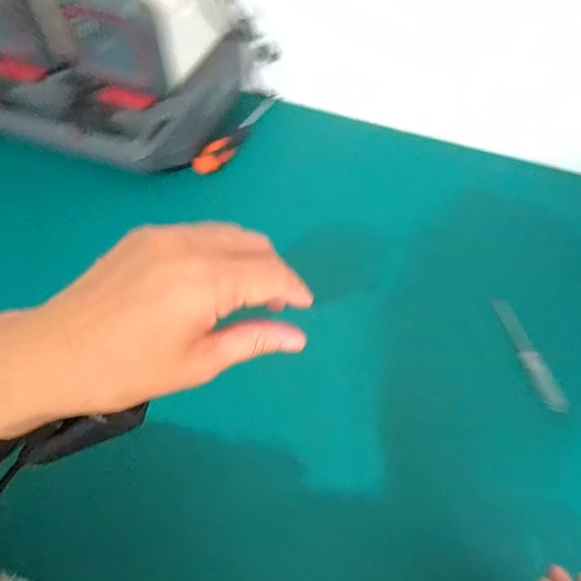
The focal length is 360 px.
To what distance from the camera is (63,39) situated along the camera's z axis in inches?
15.18

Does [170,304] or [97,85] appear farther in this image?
[97,85]

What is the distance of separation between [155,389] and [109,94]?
0.389 meters

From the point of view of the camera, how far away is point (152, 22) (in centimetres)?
34.8

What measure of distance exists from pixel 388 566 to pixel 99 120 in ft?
2.708

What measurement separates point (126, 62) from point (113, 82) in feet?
0.099

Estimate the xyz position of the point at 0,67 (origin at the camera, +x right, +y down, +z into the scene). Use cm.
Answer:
(-33.1, -25.5, 41.5)

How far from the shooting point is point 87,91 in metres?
0.405

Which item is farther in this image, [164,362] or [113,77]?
[113,77]

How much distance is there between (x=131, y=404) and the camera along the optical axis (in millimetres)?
156

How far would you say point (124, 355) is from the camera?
142mm

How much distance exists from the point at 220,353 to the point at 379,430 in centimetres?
60.6

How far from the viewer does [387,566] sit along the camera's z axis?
646 mm

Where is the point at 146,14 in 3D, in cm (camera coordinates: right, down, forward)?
(-13.6, -26.0, 34.2)

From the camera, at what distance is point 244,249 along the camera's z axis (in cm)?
16.7

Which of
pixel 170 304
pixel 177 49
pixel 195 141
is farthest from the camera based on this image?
pixel 195 141

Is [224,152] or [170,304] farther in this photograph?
[224,152]

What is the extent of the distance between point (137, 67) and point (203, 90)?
71 millimetres

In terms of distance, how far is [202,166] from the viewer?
1.466 feet

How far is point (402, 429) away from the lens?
29.59 inches

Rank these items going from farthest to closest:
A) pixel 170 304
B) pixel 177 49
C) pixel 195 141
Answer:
pixel 195 141 > pixel 177 49 > pixel 170 304

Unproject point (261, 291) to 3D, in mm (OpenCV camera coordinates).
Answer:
(-13, 0, 162)
